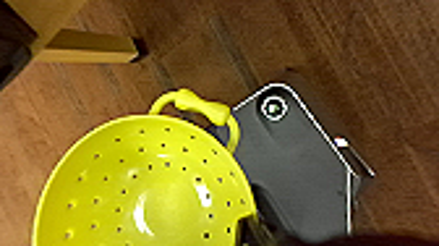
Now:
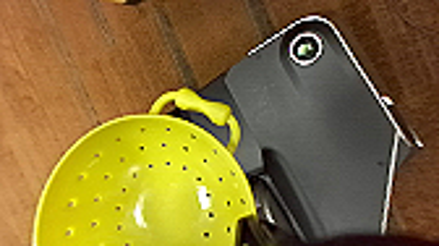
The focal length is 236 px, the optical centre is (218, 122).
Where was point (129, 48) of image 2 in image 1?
[134, 96]
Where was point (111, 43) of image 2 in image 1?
[117, 92]
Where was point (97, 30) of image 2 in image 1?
[105, 81]
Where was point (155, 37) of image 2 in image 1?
[156, 87]
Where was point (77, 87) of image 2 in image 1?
[86, 130]
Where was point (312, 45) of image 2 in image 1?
[278, 106]
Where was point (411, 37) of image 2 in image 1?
[364, 83]
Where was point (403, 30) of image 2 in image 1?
[356, 77]
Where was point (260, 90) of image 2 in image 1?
[244, 138]
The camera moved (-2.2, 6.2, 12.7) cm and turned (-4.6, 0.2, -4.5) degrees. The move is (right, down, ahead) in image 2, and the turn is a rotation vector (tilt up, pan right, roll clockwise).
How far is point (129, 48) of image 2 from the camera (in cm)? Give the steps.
In image 1: (134, 96)
Lens distortion: small
Corrected for the turn = (134, 96) rotated by (4.6, -0.2, 4.5) degrees = (135, 70)
Shift in y = 70 - 48 = 22 px
Pixels from centre = 70 - 122 = -52 px
Depth = (focal length * move down - pixels from centre * move ahead) / shift = (236 * 6.2 - (-52) * 12.7) / 22 = (1463.2 - (-660.4)) / 22 = 2123.6 / 22 = 96.5 cm
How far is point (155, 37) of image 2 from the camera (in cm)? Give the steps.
In image 1: (156, 87)
Lens distortion: small
Corrected for the turn = (156, 87) rotated by (4.6, -0.2, 4.5) degrees = (158, 62)
Shift in y = 62 - 37 = 25 px
Pixels from centre = 62 - 122 = -60 px
Depth = (focal length * move down - pixels from centre * move ahead) / shift = (236 * 6.2 - (-60) * 12.7) / 25 = (1463.2 - (-762)) / 25 = 2225.2 / 25 = 89.0 cm
